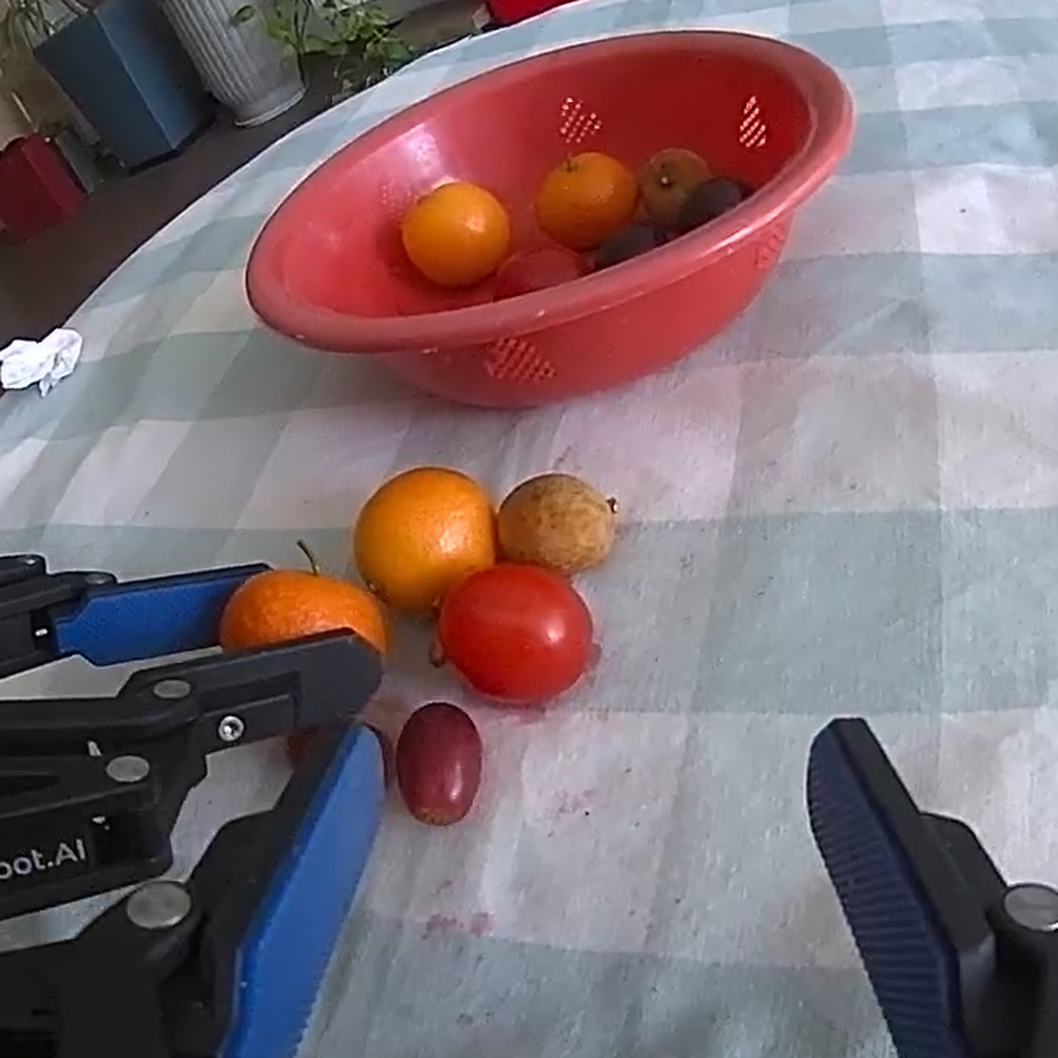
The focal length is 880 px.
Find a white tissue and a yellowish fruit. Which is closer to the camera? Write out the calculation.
White tissue: pixel (29, 365), depth ≈ 38.2 cm
Yellowish fruit: pixel (557, 521), depth ≈ 20.8 cm
Compare the depths: 20.8 < 38.2
Answer: yellowish fruit
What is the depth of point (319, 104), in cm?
206.1
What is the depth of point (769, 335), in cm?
25.6
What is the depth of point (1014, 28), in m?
0.359
